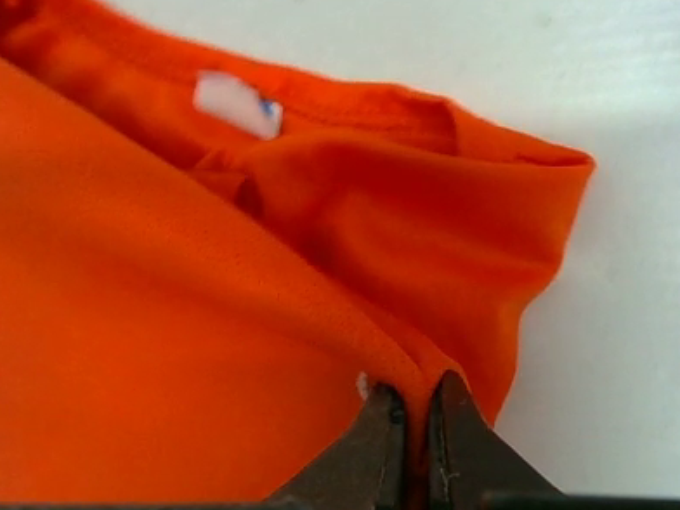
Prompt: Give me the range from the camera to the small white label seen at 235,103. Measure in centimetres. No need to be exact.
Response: 19

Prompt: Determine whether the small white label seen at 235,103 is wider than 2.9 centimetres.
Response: No.

